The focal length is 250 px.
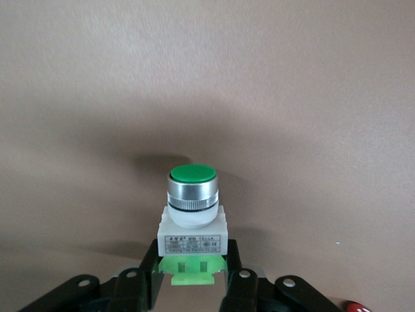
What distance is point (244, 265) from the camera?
0.161 meters

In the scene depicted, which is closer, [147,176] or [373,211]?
[147,176]

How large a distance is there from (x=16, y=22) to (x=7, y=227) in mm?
111

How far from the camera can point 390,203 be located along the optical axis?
17.6cm

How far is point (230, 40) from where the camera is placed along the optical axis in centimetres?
13.5

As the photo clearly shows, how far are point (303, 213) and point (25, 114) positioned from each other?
17.5cm

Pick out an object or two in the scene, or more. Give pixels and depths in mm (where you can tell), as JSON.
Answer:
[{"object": "red cap", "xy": [357, 306]}, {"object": "round green cap", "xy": [193, 173], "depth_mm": 128}]

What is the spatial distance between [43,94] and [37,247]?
0.091 meters

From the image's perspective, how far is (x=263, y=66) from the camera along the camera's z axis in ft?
0.461

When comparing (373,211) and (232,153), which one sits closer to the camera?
(232,153)

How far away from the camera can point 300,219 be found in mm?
169

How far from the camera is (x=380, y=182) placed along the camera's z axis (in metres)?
0.170

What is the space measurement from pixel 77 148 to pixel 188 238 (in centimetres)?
7.8

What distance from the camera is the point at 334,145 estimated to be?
15.9 cm

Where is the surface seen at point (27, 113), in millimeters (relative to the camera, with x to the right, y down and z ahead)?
(-96, -24, 131)

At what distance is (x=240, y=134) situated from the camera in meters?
0.149

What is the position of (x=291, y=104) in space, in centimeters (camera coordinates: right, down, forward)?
(4.8, -3.2, 14.8)

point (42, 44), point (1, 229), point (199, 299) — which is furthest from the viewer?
point (199, 299)
